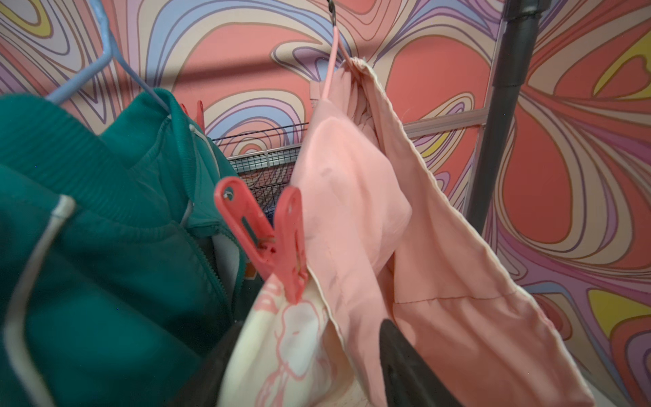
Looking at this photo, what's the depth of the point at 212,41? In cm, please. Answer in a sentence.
Relative to the camera, the point at 212,41 sits at a depth of 43.2 centimetres.
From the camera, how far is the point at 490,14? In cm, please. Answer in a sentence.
The range from the camera to the point at 490,14 is 51.5 centimetres.
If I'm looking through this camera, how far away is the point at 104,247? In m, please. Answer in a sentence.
From where the picture was taken, the point at 104,247 is about 0.110 metres away.
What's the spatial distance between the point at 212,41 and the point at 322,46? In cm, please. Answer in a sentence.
The segment joining the point at 212,41 and the point at 322,46 has a length of 21.6 centimetres.
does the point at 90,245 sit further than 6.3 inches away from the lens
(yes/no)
No.
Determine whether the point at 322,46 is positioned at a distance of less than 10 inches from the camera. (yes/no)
No.
